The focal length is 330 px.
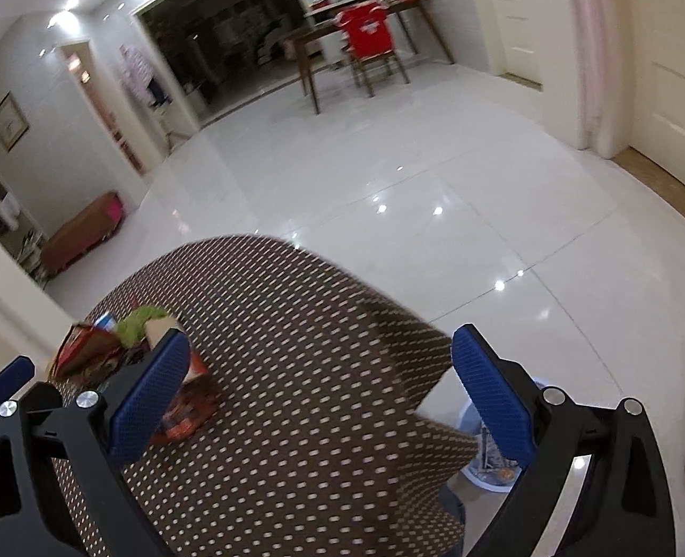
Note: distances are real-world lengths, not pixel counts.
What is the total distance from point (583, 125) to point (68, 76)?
406.1 centimetres

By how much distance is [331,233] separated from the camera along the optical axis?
1.501 metres

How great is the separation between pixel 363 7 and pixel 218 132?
2306mm

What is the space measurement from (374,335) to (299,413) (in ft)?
0.277

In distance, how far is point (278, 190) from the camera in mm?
1940

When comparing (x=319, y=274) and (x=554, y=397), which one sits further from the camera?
(x=319, y=274)

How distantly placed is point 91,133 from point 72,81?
0.612 m

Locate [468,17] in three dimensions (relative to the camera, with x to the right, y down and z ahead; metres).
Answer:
(1.065, -2.027, 1.860)

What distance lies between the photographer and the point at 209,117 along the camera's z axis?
4.076 meters

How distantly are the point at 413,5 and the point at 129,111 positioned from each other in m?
3.452

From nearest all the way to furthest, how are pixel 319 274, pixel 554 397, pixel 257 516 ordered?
1. pixel 554 397
2. pixel 257 516
3. pixel 319 274

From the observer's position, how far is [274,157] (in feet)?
7.539

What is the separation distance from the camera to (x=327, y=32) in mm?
2180

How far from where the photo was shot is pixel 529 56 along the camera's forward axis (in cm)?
167.9

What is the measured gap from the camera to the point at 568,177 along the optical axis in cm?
118.9

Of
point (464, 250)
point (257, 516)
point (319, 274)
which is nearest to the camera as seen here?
point (257, 516)

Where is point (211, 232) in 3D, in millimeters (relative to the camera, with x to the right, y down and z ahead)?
(-801, -270, 1894)

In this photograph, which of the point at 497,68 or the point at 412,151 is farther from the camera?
the point at 497,68

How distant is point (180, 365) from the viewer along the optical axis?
9.7 centimetres

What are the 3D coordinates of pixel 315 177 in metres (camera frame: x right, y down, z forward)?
(-0.156, -0.604, 1.895)

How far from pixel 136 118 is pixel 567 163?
4327 mm

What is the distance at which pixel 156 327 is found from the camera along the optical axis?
0.277m

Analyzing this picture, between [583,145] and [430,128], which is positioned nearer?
[583,145]
